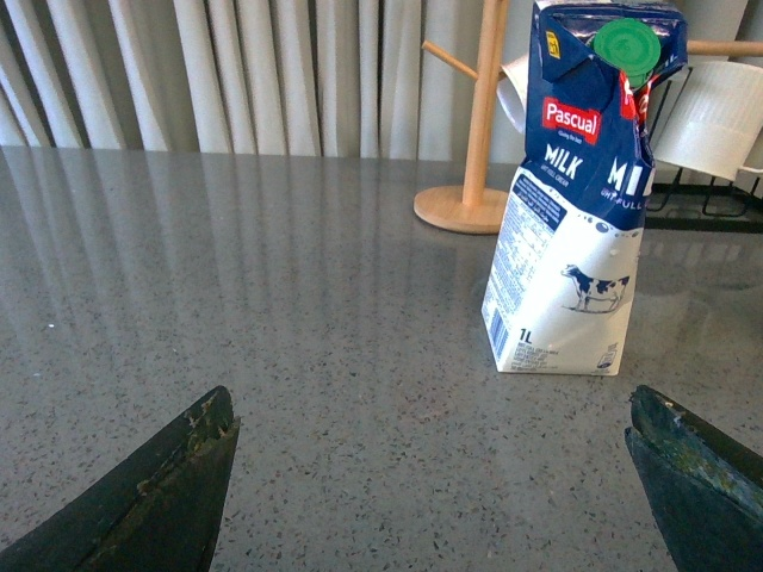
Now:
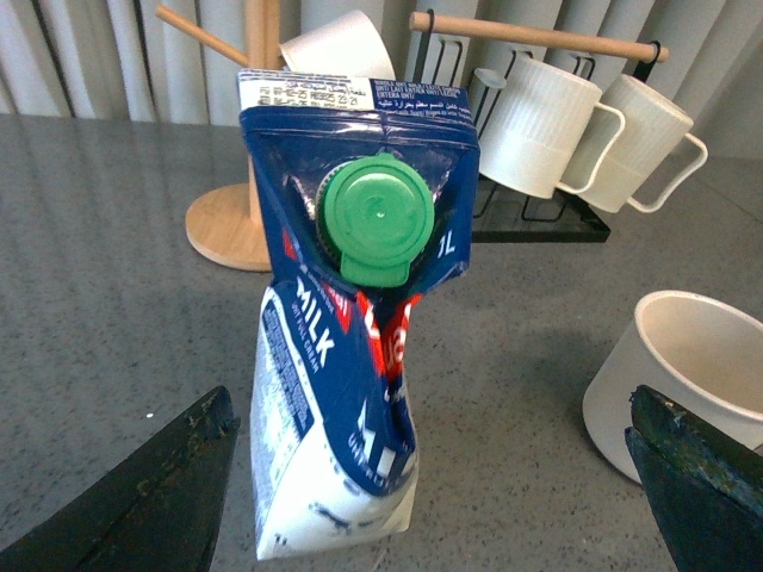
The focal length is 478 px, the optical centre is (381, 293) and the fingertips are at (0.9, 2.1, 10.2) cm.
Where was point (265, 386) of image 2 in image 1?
[516, 228]
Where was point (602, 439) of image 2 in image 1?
out of view
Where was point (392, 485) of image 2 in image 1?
[635, 207]
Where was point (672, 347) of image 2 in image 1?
out of view
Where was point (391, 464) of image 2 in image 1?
[638, 179]
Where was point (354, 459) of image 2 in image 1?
[607, 200]
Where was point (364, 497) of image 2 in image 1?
[611, 232]
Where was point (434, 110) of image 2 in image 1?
[654, 6]
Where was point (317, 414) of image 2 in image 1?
[569, 206]
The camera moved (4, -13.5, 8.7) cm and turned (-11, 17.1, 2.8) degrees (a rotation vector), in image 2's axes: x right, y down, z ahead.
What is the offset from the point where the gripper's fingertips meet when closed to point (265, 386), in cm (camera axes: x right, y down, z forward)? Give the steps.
Same point in image 1: (516, 228)
Lens distortion: small
Without the rotation = (516, 228) rotated by (11, -17.1, -2.8) degrees = (367, 131)
Shift in y = 131 - 386 = -255 px
Pixels from centre = 131 - 293 = -162 px
Depth = (focal length * move down - pixels from centre * move ahead) / shift = (478 * (-13.5) - (-162) * 8.7) / (-255) = (-6453 - (-1409.4)) / (-255) = -5043.6 / (-255) = 19.8 cm
Right of the camera = (x - centre x) * depth / focal length = (265 - 381) * 19.8 / 478 = -4.8 cm
Down from the camera = (y - centre y) * depth / focal length = (386 - 293) * 19.8 / 478 = 3.9 cm
Offset = (right, down, depth) - fingertips = (-4.8, 3.9, 19.8) - (0.9, 2.1, 10.2) = (-5.7, 1.8, 9.6) cm
Between the fingers? no
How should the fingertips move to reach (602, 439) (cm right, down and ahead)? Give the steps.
Same point in image 1: out of view, so can't triangulate
Depth: about 28.9 cm
Right of the camera: about 13.5 cm
Down from the camera: about 8.9 cm
Offset = (right, down, depth) - fingertips = (13.5, 8.9, 28.9) - (0.9, 2.1, 10.2) = (12.6, 6.8, 18.7) cm
Between the fingers? no
